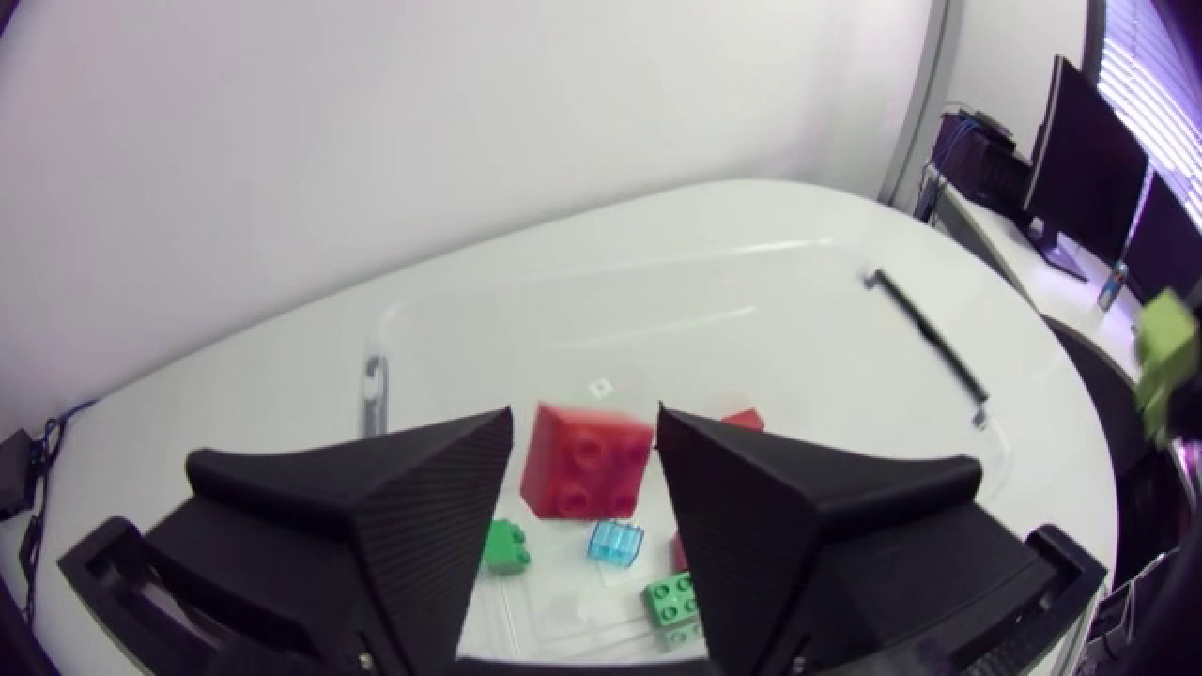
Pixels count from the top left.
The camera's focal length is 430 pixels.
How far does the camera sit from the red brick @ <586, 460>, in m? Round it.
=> 0.10 m
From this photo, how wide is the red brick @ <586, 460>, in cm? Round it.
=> 3 cm
